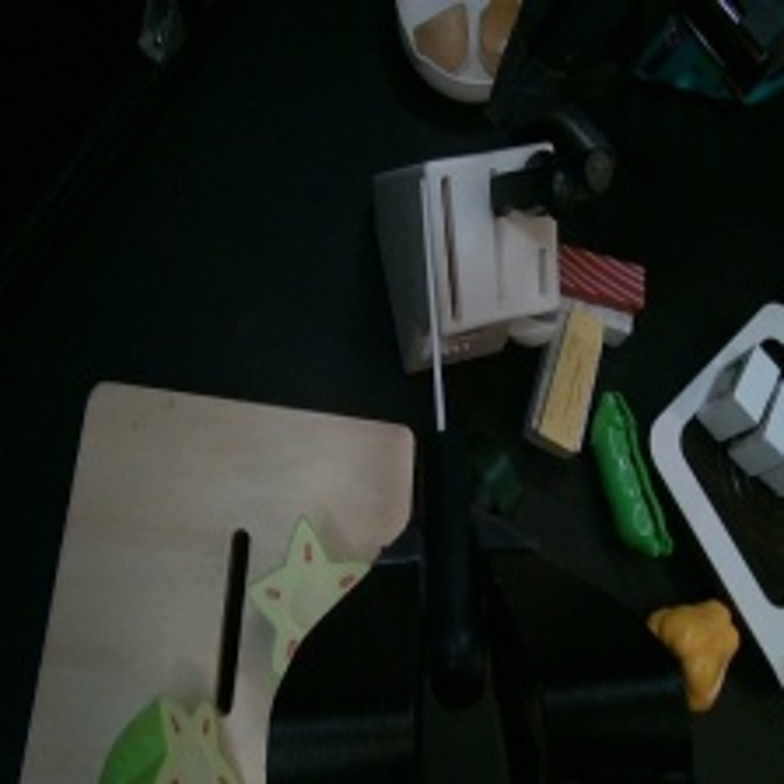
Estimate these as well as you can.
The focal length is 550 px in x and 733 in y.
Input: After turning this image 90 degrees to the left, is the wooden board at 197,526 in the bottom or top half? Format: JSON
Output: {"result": "bottom"}
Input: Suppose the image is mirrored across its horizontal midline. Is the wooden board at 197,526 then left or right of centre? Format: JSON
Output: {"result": "left"}
